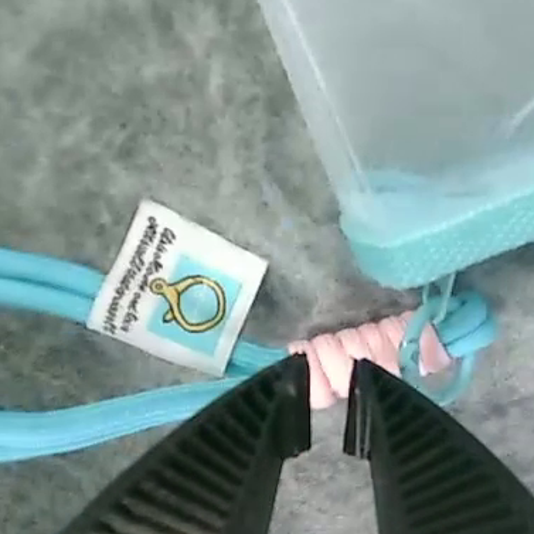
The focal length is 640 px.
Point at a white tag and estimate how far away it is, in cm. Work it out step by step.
Location: (180, 288)
Edge pixels: (115, 262), (246, 317)
Size in pixels = √((246 - 115)² + (317 - 262)²) = 142 px
Real size ≈ 3.2 cm
Distance = focal length · real size / size in pixels = 640 · 3.2 / 142 = 14.4 cm
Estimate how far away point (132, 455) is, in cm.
17.4
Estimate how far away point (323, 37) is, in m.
0.129
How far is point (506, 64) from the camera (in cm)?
13.2
